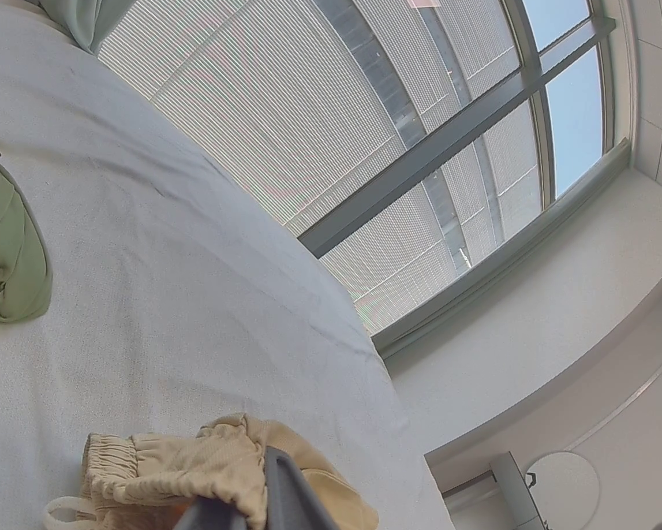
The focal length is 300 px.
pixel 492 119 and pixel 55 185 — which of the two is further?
pixel 492 119

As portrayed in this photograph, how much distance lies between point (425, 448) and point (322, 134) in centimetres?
191.4

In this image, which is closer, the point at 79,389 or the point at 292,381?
the point at 79,389

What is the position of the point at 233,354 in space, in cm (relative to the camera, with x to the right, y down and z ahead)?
(-13.0, 12.2, 38.2)

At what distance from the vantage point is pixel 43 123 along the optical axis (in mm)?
278

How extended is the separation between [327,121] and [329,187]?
325 mm

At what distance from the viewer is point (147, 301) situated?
29.2 centimetres

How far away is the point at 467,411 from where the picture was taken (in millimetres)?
1776

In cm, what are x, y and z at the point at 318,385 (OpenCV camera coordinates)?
(-1.8, 23.6, 56.7)

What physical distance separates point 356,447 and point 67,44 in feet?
4.12

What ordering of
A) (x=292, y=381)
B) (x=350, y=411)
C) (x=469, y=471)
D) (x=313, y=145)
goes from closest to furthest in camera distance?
(x=292, y=381) → (x=350, y=411) → (x=313, y=145) → (x=469, y=471)

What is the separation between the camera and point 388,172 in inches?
60.49

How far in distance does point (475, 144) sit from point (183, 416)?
1805 mm

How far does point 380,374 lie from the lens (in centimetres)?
116.9

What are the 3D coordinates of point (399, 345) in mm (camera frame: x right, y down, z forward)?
(493, 553, 2100)

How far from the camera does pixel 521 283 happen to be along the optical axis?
2.00 m

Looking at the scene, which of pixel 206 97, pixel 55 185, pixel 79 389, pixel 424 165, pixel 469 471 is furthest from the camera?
pixel 469 471

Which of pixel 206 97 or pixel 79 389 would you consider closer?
pixel 79 389

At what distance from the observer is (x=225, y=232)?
65.1 cm

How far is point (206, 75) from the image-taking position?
945 mm

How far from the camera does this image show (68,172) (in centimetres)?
28.2

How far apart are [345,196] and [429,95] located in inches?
25.96

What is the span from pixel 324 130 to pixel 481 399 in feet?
5.91
